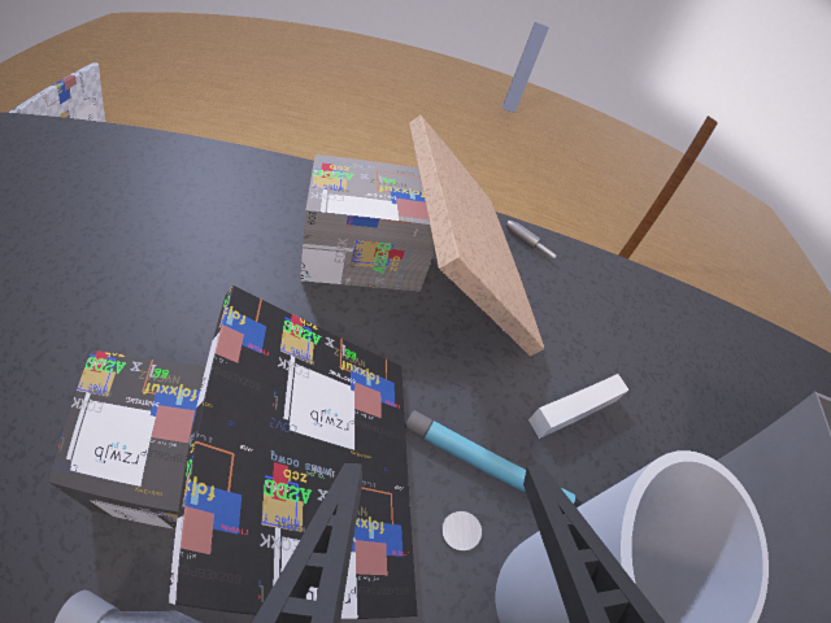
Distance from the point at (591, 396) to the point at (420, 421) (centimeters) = 10.3
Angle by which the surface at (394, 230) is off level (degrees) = 90
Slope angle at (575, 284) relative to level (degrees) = 0
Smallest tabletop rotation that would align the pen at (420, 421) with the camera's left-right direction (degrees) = 27
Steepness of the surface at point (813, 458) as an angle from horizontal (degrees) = 90
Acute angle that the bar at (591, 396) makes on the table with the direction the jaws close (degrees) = 25
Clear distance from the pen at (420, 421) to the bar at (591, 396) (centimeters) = 2.5
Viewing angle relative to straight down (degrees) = 43
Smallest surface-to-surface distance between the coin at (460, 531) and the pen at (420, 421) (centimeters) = 2.2
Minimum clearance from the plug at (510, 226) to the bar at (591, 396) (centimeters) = 11.2
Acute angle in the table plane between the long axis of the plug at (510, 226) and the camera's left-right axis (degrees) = 41
